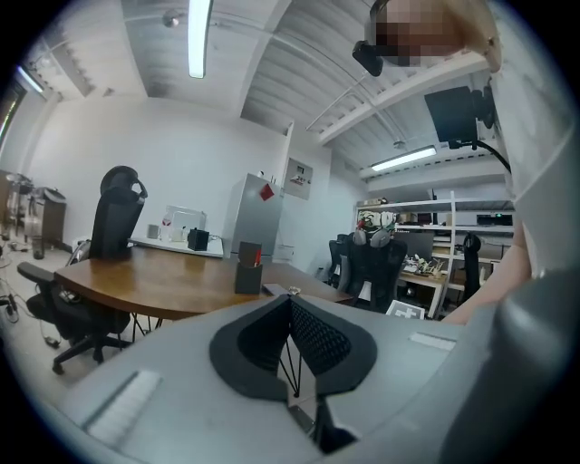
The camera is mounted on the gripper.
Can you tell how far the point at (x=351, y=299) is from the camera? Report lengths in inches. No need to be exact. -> 19
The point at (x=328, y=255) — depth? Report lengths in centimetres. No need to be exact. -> 260
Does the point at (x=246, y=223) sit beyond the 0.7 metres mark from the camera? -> yes
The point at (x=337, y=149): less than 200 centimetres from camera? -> no
